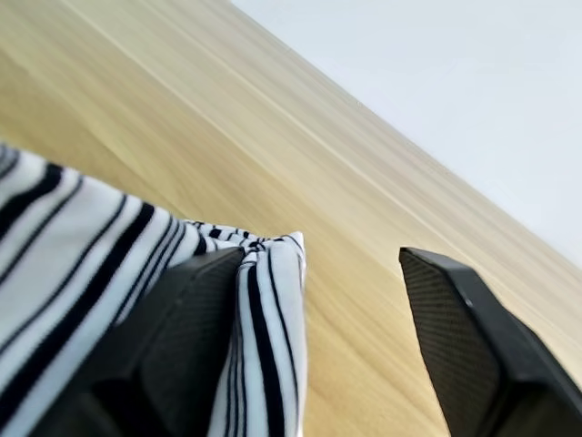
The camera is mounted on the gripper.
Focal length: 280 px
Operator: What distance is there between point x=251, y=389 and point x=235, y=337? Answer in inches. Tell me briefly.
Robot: The vector from point x=251, y=389 to point x=235, y=337 has a length of 0.6 in.
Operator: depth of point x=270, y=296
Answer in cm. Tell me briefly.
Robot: Point x=270, y=296 has a depth from the camera of 8.8 cm.
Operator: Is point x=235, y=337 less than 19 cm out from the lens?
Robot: Yes
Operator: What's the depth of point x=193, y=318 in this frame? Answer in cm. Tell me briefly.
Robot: Seen from the camera, point x=193, y=318 lies at a depth of 6.7 cm.
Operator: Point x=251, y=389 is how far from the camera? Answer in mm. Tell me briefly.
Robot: From the lens, point x=251, y=389 is about 79 mm away.
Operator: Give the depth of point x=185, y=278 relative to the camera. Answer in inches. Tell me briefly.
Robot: The range from the camera to point x=185, y=278 is 2.7 in.
